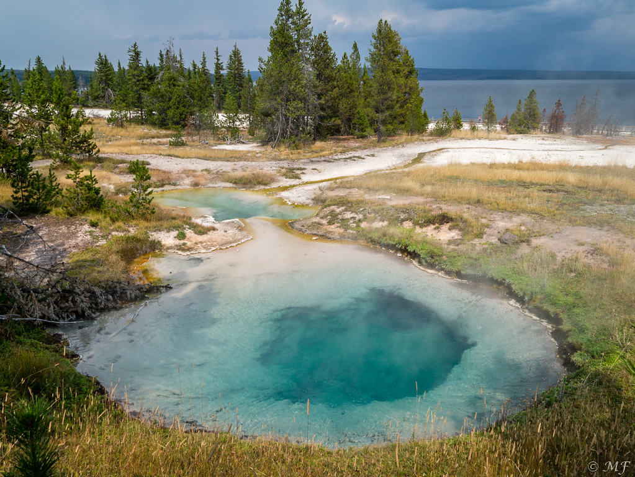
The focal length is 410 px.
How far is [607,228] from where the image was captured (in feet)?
41.7

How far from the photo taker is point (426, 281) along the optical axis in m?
11.5

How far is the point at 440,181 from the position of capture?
2006 centimetres

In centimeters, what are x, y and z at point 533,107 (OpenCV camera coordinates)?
(2832, -1713, 5341)

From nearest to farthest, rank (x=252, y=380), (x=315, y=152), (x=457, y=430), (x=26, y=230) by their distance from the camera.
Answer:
(x=457, y=430) < (x=252, y=380) < (x=26, y=230) < (x=315, y=152)

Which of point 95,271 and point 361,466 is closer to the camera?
point 361,466

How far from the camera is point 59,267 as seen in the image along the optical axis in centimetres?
1088

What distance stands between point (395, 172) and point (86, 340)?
18.3m

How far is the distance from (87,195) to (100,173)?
796 centimetres

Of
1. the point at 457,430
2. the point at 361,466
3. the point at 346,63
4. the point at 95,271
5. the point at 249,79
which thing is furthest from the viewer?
the point at 249,79

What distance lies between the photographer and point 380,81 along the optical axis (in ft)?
112

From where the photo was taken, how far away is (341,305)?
10320mm

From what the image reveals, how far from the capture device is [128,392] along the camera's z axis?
709 cm

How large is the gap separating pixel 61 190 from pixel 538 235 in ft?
54.1

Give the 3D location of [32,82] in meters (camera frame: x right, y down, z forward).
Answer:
(-18.17, -9.92, 25.98)

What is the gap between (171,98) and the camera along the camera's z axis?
4372cm

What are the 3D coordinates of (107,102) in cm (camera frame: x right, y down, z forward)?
(-3216, -2079, 6244)

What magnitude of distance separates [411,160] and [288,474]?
26.8 metres

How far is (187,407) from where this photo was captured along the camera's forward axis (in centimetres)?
676

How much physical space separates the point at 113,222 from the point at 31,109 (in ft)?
37.4

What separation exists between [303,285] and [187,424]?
18.2 ft

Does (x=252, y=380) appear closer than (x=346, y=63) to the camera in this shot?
Yes

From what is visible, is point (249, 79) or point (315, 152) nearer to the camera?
point (315, 152)
